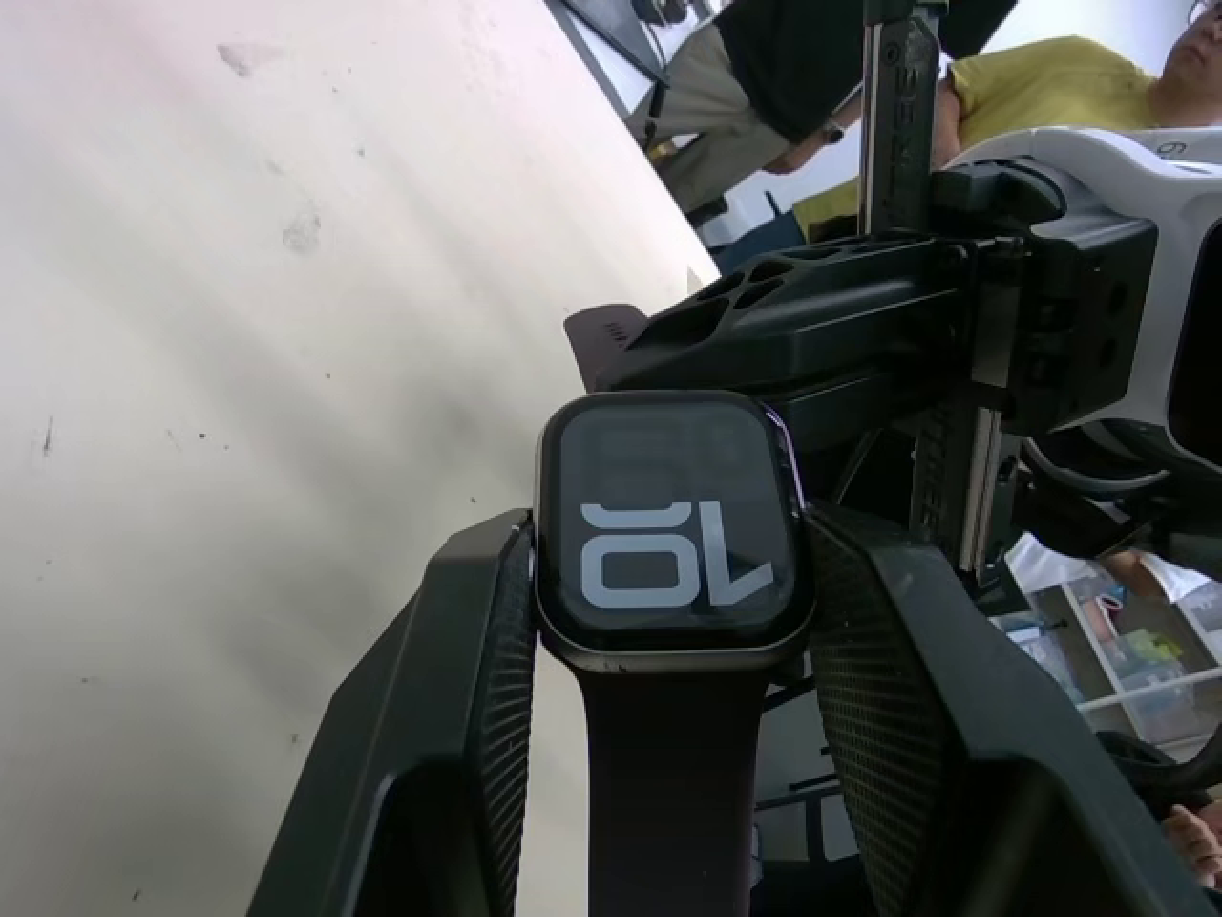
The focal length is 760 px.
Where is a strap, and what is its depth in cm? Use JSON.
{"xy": [673, 736], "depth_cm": 8.9}
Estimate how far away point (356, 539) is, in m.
0.169
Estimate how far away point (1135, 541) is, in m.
0.280
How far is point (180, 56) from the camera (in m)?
0.190
